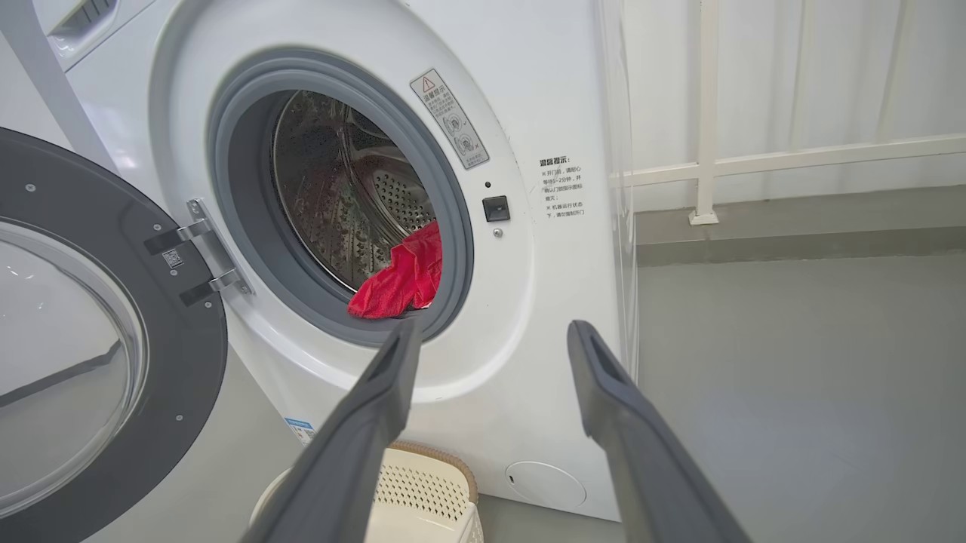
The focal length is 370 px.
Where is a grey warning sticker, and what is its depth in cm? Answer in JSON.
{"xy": [431, 89], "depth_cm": 28.0}
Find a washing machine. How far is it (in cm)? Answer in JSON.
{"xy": [317, 125], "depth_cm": 57.1}
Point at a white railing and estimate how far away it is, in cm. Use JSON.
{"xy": [702, 174], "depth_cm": 89.2}
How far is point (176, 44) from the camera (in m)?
0.334
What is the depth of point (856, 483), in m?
0.429
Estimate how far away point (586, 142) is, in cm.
24.5
